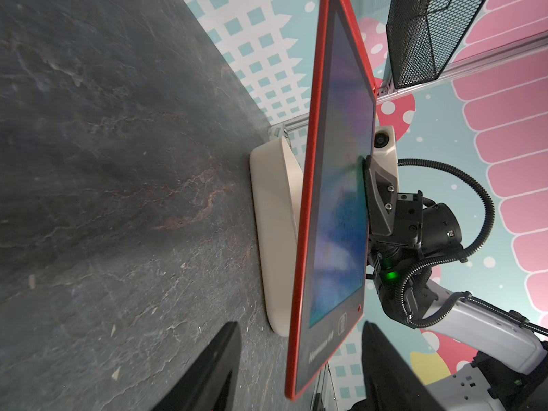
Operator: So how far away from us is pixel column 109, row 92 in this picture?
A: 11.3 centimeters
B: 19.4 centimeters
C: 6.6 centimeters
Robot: B
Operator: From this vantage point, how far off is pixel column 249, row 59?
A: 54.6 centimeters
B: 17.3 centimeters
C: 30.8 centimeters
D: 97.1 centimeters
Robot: A
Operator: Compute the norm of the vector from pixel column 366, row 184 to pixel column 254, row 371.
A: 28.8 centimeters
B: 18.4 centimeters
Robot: A
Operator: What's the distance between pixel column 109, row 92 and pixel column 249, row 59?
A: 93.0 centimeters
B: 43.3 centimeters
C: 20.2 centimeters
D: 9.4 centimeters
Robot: B
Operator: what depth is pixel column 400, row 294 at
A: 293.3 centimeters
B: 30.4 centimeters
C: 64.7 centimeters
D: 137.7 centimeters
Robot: B
